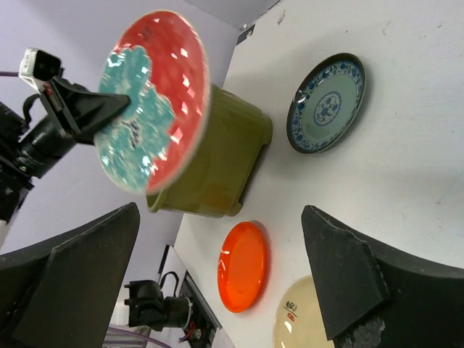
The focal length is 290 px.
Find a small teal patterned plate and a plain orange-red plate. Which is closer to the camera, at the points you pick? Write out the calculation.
Small teal patterned plate: at (328, 99), depth ≈ 41.9 cm
Plain orange-red plate: at (242, 264), depth ≈ 50.0 cm
Comparison: 41.9 < 50.0
Closer: small teal patterned plate
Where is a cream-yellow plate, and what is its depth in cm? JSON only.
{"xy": [299, 325], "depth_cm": 34.9}
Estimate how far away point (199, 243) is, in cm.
71.8
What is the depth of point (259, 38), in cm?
72.5
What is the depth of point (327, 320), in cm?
11.1
